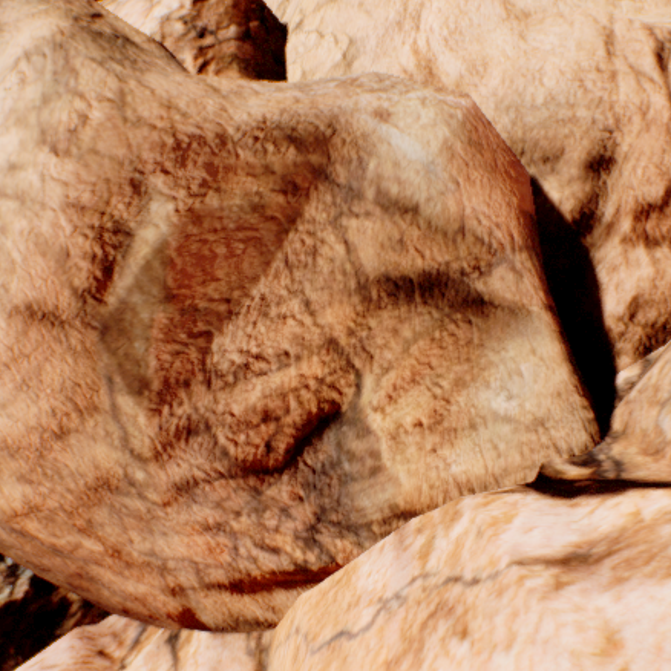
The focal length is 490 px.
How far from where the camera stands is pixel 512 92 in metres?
7.30

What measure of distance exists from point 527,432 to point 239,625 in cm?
422

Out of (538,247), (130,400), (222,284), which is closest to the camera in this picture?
(130,400)

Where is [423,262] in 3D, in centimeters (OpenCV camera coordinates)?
(104, -83, 575)

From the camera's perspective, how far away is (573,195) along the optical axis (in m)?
6.69

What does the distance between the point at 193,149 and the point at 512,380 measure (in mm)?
4350

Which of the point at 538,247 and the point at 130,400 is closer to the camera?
the point at 130,400

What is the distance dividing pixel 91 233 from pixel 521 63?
21.4 ft

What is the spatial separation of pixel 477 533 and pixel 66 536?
496 centimetres

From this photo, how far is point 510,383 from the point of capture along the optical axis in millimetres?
5519

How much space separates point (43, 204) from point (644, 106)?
7633 mm

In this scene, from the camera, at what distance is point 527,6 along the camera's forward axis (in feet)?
26.8

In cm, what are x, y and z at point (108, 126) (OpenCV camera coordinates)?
(-228, -209, 527)

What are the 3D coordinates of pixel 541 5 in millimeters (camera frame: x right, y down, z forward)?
(3339, -5277, 8184)

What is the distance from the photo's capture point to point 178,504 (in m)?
5.23

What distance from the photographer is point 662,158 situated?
6732 millimetres

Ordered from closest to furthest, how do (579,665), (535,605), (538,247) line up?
(579,665)
(535,605)
(538,247)

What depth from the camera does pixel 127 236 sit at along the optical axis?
5.12 meters

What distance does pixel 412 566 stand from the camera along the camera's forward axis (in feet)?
14.1

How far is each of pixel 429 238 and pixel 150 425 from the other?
368 centimetres

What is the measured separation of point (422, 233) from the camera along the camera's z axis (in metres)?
5.75

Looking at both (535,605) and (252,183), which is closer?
(535,605)
